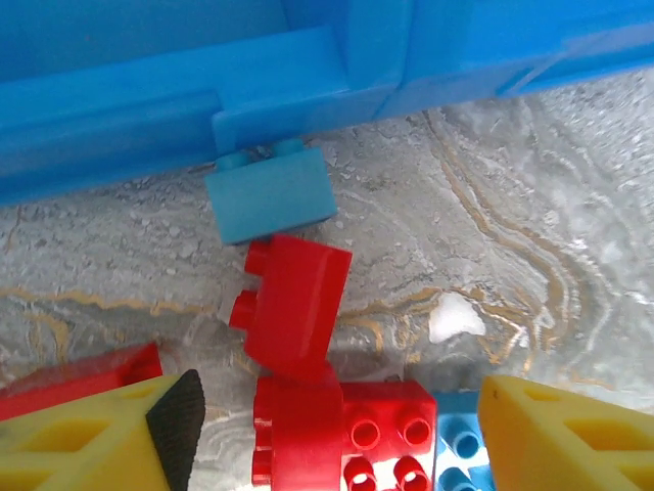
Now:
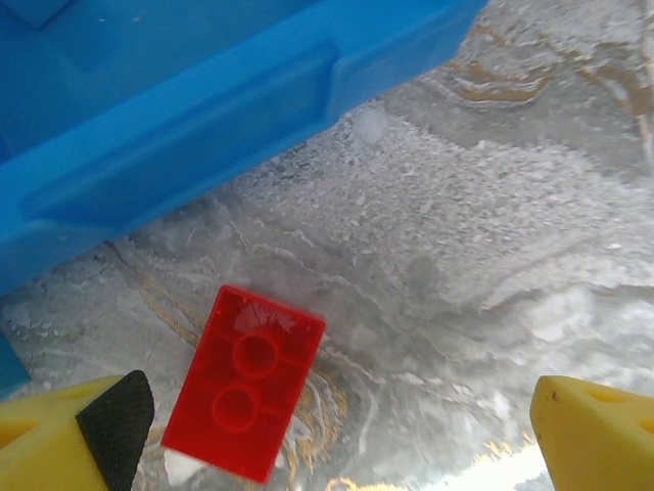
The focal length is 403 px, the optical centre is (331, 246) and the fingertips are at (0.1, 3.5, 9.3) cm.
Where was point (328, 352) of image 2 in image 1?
[582, 259]
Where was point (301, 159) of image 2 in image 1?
[599, 87]
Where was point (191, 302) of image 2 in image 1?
[483, 184]
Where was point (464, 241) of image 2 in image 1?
out of view
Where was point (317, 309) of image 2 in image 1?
[582, 220]
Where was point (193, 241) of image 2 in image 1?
[496, 131]
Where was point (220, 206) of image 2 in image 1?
[525, 106]
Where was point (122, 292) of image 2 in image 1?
[425, 157]
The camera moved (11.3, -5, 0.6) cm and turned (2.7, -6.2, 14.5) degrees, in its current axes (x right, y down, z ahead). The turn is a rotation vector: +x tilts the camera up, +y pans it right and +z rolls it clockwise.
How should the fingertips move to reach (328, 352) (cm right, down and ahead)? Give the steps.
Same point in image 1: (582, 259)
Lens distortion: small
Without the rotation = (582, 259) rotated by (-2.7, 6.2, -14.5) degrees = (644, 206)
Disparity in x = 644 - 328 = 316 px
Pixels from centre = 644 - 331 = 313 px
Depth = (focal length * move right - pixels from centre * move ahead) / disparity = (403 * 11.3 - 313 * 0.6) / 316 = (4553.9 - 187.8) / 316 = 4366.1 / 316 = 13.8 cm
Right of the camera = (x - centre x) * depth / focal length = (328 - 331) * 13.8 / 403 = -0.1 cm
Down from the camera = (y - centre y) * depth / focal length = (352 - 246) * 13.8 / 403 = 3.6 cm
Offset = (right, down, depth) - fingertips = (-0.1, 3.6, 13.8) - (0.1, 3.5, 9.3) = (-0.2, 0.1, 4.5) cm
Is that point where the fingertips would close? no
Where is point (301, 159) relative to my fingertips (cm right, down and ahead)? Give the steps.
Same point in image 1: (599, 87)
Lens distortion: small
Without the rotation = (599, 87) rotated by (-2.7, 6.2, -14.5) degrees = (609, 27)
Disparity in x = 609 - 301 = 308 px
Pixels from centre = 609 - 331 = 278 px
Depth = (focal length * move right - pixels from centre * move ahead) / disparity = (403 * 11.3 - 278 * 0.6) / 308 = (4553.9 - 166.8) / 308 = 4387.1 / 308 = 14.2 cm
Right of the camera = (x - centre x) * depth / focal length = (301 - 331) * 14.2 / 403 = -1.1 cm
Down from the camera = (y - centre y) * depth / focal length = (159 - 246) * 14.2 / 403 = -3.1 cm
Offset = (right, down, depth) - fingertips = (-1.1, -3.1, 14.2) - (0.1, 3.5, 9.3) = (-1.2, -6.6, 4.9) cm
Is that point where the fingertips would close? no
